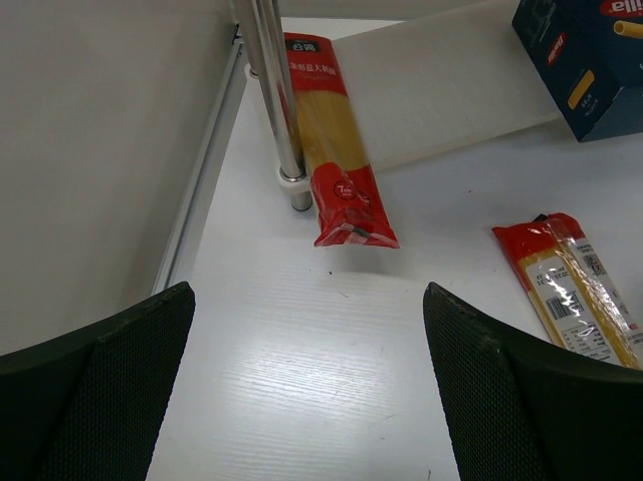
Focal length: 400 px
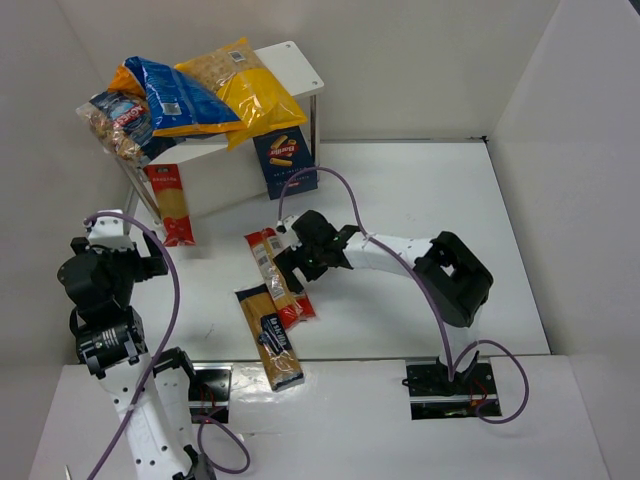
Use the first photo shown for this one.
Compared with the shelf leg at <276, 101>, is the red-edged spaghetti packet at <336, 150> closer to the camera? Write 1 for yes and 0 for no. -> 0
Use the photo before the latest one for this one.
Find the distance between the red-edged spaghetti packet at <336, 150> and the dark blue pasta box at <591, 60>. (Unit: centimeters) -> 25.9 centimetres
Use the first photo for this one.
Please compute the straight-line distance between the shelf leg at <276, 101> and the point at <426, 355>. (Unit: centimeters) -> 27.6 centimetres
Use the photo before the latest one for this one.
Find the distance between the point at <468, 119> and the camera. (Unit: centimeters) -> 42.8 centimetres
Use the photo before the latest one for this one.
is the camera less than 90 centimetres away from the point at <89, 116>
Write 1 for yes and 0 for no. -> 1
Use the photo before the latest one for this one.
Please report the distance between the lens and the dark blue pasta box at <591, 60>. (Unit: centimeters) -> 37.1 centimetres
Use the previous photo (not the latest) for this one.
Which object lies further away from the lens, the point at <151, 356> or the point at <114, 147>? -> the point at <114, 147>
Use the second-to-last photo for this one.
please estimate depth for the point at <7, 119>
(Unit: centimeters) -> 27.9 centimetres
